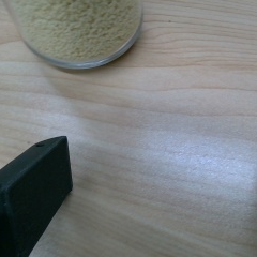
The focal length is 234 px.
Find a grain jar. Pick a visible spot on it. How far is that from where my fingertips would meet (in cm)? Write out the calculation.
Where the fingertips would meet: pixel (174, 141), depth ≈ 11.2 cm
Grain jar: pixel (77, 29), depth ≈ 6.5 cm
Forward = object depth - fingertip depth = 6.5 - 11.2 = -4.7 cm
Right of the fingertips ≈ -3.1 cm
Down from the fingertips ≈ -3.4 cm
Straight-line distance = sqrt(forward^2 + right^2 + down^2) = sqrt((-4.7)^2 + (-3.1)^2 + (-3.4)^2) = 6.6 cm
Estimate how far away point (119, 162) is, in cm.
6.7
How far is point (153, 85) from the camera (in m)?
0.080
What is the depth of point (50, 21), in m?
0.063
